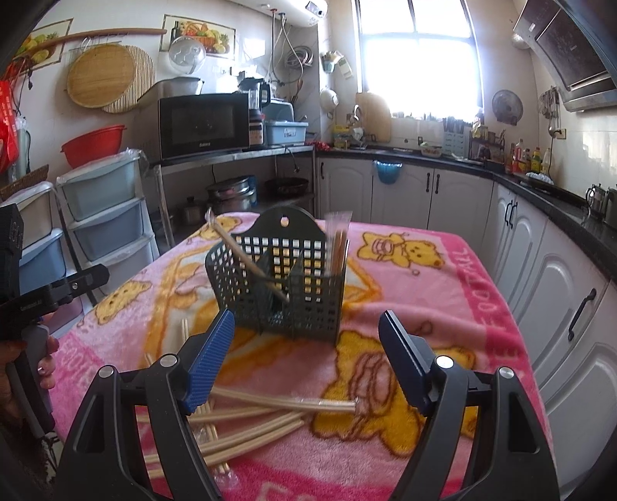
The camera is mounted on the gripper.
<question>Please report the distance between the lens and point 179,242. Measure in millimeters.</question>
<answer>About 965 millimeters</answer>
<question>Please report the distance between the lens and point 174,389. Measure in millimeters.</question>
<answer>About 61 millimeters</answer>
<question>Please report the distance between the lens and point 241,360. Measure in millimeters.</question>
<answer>About 277 millimeters</answer>
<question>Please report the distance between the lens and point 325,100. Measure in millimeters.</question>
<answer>About 1693 millimeters</answer>
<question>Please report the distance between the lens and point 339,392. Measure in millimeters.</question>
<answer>About 233 millimeters</answer>
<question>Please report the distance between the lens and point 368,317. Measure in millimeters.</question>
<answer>About 338 millimeters</answer>
